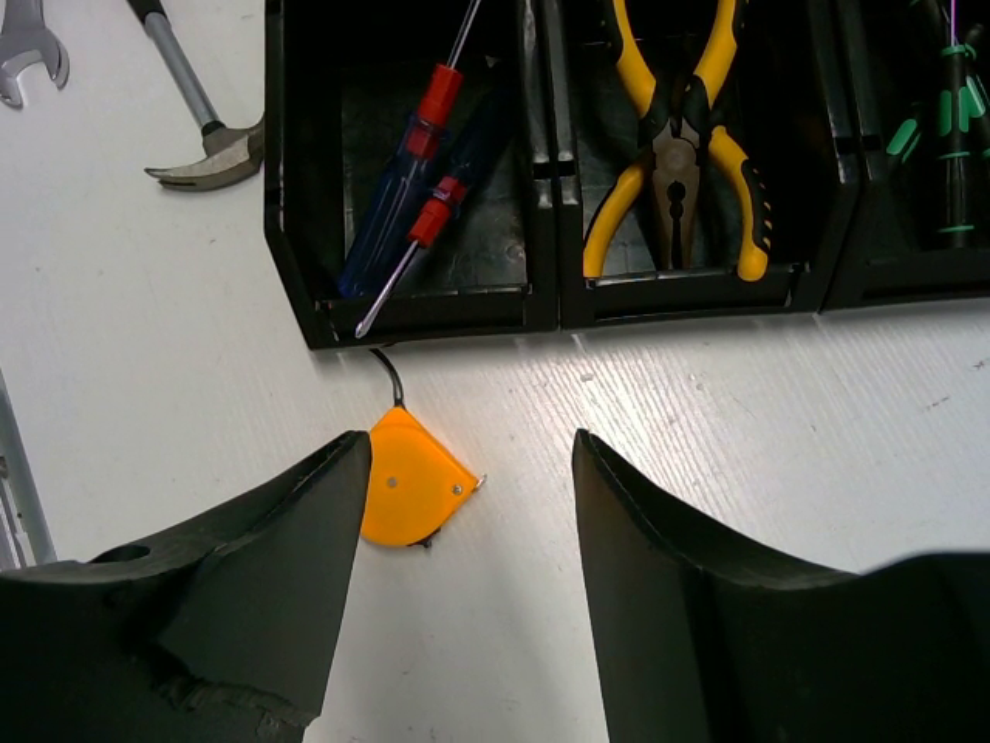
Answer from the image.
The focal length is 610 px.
> In a Cartesian frame with y pointing up over the image, would subtracting the y of the pliers seen at (679, 147) from the y of the tape measure seen at (410, 480) give a negative or positive number?
a) positive
b) negative
b
> Would the right arm have the shorter reach to the pliers seen at (679, 147), if arms stood at the photo's left and right edges?
a) yes
b) no
a
> Suppose a light puff of air blows the red-and-blue screwdrivers seen at (410, 177) slightly toward the camera's right. Do the red-and-blue screwdrivers seen at (410, 177) and the pliers seen at (679, 147) end up closer together or further apart?
a) further apart
b) closer together
b
> If you swept your eyes down from the top edge of the picture, which of the tape measure seen at (410, 480) or the pliers seen at (679, 147) would you come to first?
a) the pliers
b) the tape measure
a
